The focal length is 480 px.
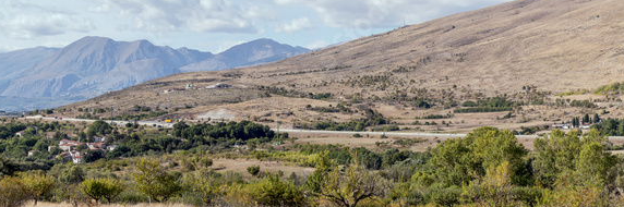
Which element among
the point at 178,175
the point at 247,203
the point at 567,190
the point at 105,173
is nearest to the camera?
the point at 567,190

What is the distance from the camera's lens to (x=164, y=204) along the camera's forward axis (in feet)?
98.8

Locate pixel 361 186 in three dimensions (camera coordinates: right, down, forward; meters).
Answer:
(2.16, 3.51, 20.18)

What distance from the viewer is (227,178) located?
164 feet

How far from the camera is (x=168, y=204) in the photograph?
29981 mm

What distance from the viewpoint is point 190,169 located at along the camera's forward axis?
61836 mm

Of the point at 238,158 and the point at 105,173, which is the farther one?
the point at 238,158

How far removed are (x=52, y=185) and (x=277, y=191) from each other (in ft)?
60.1

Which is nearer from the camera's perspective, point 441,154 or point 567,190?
point 567,190

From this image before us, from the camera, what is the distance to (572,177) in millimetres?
32119

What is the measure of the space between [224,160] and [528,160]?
4687cm

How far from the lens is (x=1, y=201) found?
2567cm

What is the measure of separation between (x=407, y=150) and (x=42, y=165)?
51.1 m

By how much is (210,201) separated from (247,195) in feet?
8.61

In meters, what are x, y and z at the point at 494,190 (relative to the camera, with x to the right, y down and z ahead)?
(6.51, 3.10, 16.29)

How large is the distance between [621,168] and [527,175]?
1014 centimetres

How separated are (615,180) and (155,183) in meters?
31.6

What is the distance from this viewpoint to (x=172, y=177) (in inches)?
1233

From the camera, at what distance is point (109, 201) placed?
31858mm

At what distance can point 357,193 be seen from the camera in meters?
19.8

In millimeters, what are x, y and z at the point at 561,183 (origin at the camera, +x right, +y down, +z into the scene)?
(16830, 5465, 30209)

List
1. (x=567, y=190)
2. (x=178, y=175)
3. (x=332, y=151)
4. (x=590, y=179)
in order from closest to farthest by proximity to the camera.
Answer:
1. (x=567, y=190)
2. (x=590, y=179)
3. (x=178, y=175)
4. (x=332, y=151)
